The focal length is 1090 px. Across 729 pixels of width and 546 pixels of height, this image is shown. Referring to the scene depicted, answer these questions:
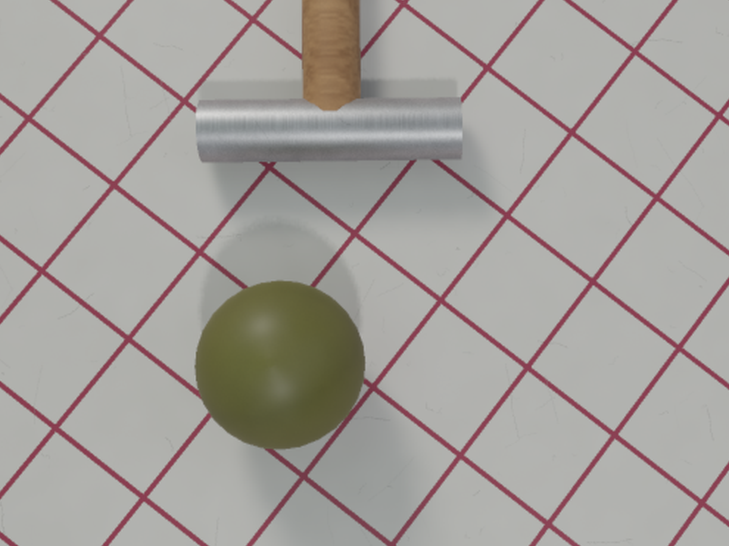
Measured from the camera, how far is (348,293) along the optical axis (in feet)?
1.558

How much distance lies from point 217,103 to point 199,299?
84mm

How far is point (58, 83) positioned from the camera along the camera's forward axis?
0.490 metres

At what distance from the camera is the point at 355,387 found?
0.426 metres

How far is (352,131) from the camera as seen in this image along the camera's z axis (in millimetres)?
456

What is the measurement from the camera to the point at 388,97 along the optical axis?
19.03 inches

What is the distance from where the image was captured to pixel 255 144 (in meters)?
0.459

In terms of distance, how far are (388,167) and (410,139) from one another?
27mm

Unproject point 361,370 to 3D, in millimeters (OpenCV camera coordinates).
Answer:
(-1, 38, 430)

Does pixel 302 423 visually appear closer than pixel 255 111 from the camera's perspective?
Yes

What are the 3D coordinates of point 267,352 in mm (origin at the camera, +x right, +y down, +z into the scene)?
(-35, 29, 407)

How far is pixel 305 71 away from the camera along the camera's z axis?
46.6 cm

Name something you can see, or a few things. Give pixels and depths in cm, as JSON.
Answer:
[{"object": "ball", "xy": [280, 365], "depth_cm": 40.6}, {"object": "hammer", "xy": [330, 80], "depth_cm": 45.9}]

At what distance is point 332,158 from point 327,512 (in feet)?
0.492

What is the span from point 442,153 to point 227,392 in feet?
0.443

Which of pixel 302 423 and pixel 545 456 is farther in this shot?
pixel 545 456

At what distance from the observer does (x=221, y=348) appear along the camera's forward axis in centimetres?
41.4
